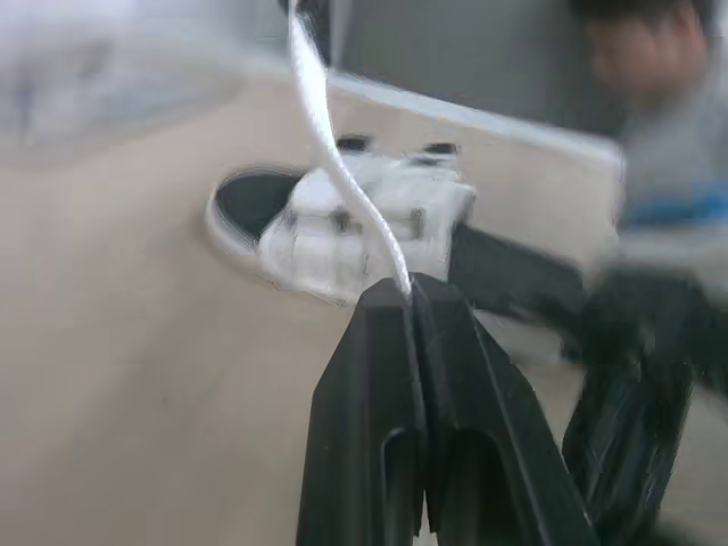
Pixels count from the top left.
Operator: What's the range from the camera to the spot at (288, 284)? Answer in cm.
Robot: 25.5 cm
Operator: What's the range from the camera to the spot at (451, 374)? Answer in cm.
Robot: 6.2 cm
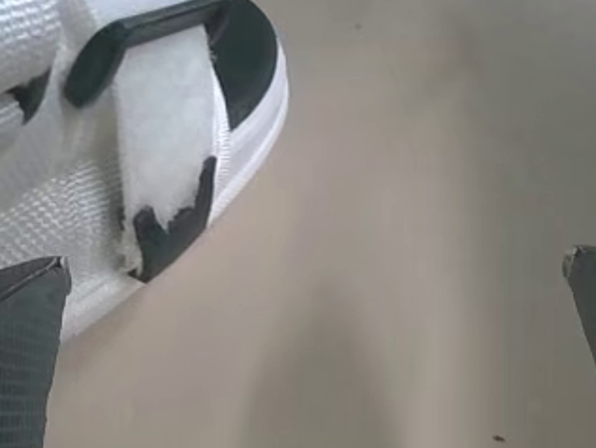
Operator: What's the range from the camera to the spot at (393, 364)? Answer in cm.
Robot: 15.8 cm
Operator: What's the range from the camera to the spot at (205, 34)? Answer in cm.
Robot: 13.7 cm
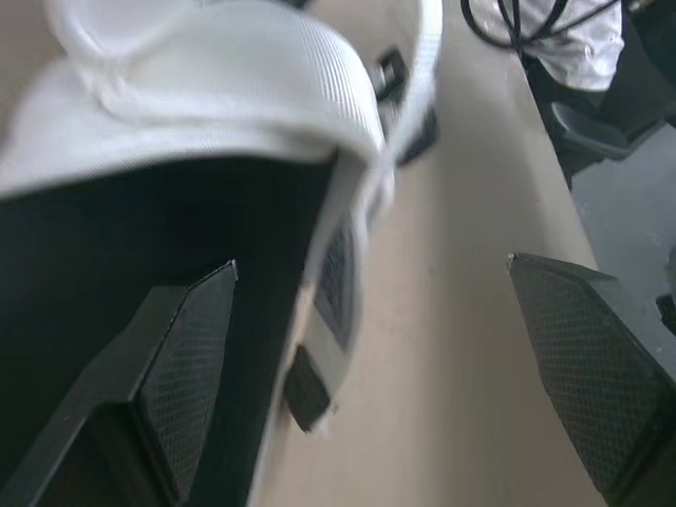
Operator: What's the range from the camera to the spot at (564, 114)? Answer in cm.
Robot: 81.3 cm
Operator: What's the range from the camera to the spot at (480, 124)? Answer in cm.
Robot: 31.8 cm
